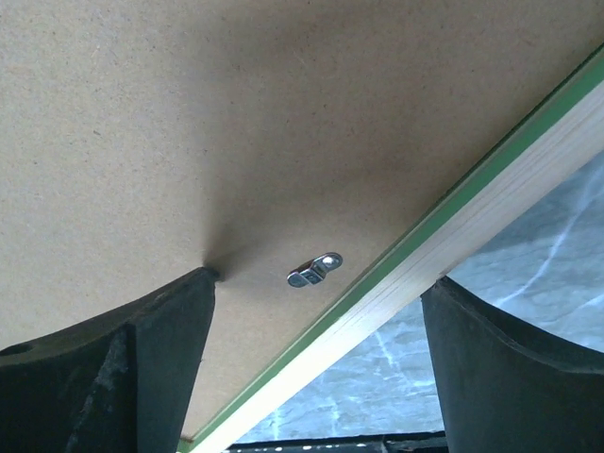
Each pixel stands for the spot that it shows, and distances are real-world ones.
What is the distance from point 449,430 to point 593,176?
0.288 ft

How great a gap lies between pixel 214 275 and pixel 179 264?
0.013 m

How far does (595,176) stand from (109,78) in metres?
0.143

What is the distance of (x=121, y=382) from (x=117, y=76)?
7.6 cm

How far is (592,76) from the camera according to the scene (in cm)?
9.5

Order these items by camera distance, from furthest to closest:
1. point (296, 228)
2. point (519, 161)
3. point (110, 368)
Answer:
point (296, 228) → point (519, 161) → point (110, 368)

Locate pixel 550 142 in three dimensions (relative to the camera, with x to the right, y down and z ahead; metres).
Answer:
(0.066, -0.023, 0.104)

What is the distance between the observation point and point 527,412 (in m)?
0.065

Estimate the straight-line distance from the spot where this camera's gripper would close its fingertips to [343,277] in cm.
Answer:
1.2

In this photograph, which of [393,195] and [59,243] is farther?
[59,243]

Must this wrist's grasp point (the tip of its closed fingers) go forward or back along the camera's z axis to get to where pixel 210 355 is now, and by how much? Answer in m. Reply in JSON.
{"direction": "forward", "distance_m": 0.047}

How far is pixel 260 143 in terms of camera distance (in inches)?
4.68

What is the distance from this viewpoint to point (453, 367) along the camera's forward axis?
4.13 inches

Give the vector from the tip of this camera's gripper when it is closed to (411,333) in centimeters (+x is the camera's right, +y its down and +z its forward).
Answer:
(4.5, 3.0, 3.3)

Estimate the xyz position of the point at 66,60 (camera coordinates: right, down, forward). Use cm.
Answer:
(-6.1, -4.3, 10.9)

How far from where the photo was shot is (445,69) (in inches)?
3.90

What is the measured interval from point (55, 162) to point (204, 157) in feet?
0.158

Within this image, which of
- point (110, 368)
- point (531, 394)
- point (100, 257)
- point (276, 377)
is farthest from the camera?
point (276, 377)

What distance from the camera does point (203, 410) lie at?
0.776 feet

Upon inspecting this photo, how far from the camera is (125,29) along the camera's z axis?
4.01 inches

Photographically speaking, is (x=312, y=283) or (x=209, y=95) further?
(x=312, y=283)

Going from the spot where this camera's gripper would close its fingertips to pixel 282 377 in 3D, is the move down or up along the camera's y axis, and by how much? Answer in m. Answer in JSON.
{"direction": "down", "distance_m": 0.053}

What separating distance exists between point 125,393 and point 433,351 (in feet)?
0.286

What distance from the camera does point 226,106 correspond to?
112 mm

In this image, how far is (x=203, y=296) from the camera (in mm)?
141

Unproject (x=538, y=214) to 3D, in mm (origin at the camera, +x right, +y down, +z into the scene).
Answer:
(80, -4, 132)

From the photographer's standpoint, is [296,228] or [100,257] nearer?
[296,228]
